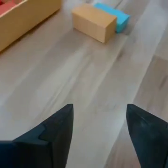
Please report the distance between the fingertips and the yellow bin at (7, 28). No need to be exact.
Approx. 17 cm
